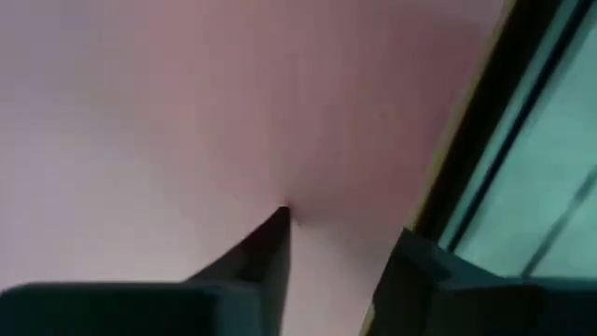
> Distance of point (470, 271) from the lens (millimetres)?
I'd say 63 mm.
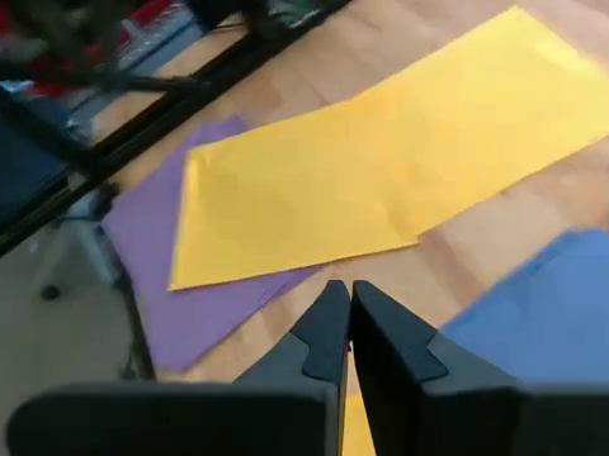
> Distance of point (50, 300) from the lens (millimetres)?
I'd say 1745 mm.
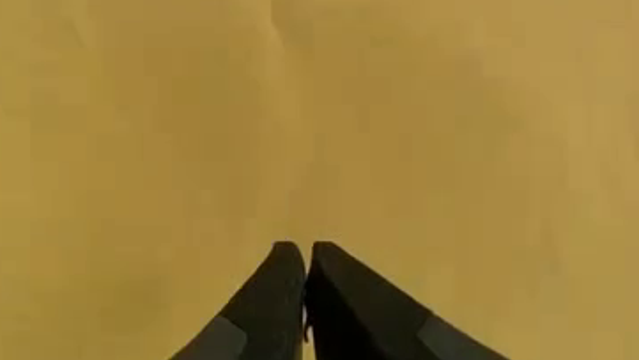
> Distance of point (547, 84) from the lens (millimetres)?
I'd say 136 mm.
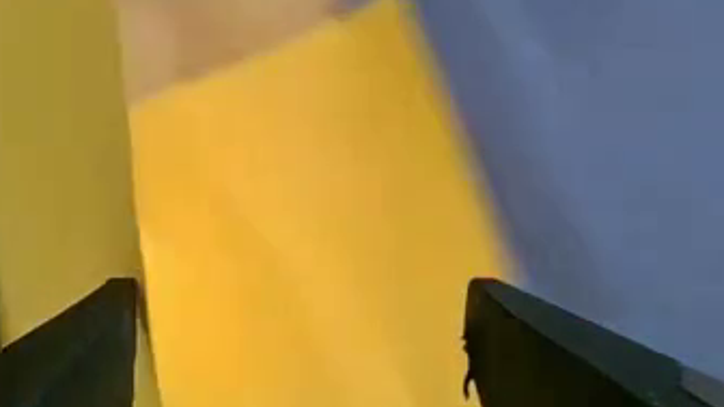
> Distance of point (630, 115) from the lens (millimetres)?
I'd say 279 mm.
